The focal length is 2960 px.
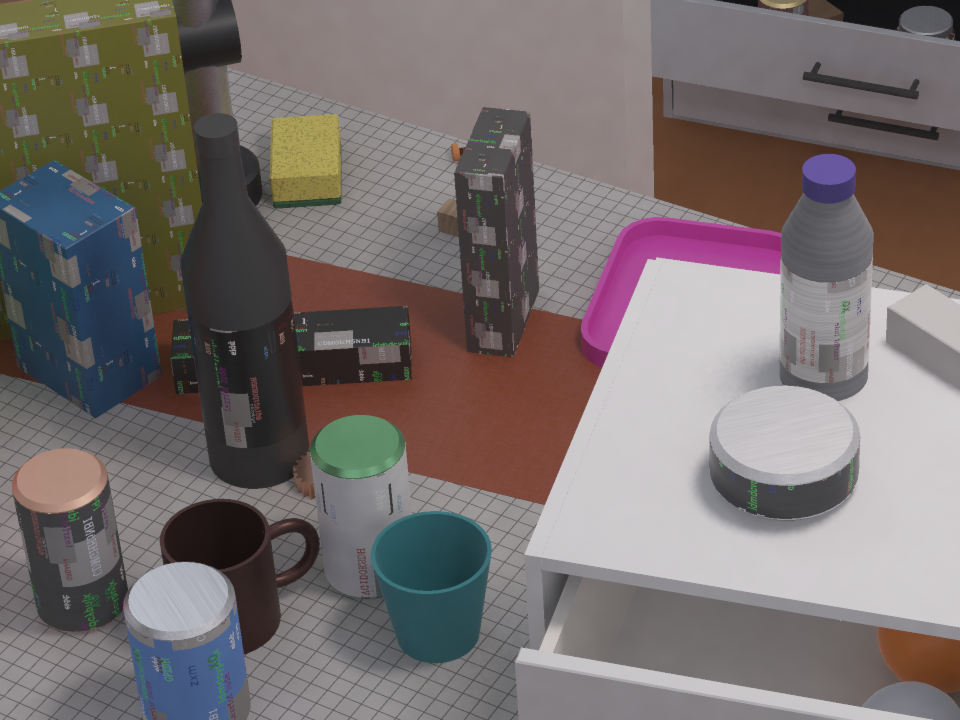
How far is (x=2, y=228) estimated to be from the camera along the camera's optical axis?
222.0cm

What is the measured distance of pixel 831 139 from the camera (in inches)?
159.85

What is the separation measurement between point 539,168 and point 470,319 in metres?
0.253

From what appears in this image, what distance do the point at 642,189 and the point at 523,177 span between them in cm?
135.5

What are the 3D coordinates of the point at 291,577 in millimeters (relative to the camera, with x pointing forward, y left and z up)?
(2086, 133, -153)

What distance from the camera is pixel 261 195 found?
2473 millimetres

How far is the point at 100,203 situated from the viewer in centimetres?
220.5

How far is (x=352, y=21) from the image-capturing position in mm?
3646

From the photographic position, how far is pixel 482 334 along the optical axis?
228.9cm

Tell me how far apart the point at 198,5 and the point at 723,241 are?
1.514 ft

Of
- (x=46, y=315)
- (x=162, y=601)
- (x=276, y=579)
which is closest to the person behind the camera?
(x=162, y=601)

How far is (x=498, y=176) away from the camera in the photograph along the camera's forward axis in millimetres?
2189

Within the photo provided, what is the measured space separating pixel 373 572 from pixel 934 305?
1.640 ft

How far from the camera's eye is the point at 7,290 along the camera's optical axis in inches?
89.20

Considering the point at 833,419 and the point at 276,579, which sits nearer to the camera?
the point at 833,419

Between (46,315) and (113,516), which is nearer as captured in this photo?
(113,516)

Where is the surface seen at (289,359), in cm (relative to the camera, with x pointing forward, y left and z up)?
(214.1, 13.8, 0.0)
